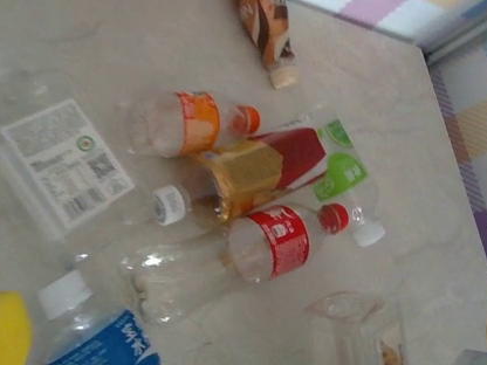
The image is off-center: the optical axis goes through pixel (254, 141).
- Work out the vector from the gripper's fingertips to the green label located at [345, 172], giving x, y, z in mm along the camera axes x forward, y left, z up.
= [396, -96, 3]
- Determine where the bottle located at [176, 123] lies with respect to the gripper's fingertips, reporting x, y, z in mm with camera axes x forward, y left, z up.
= [300, 67, 51]
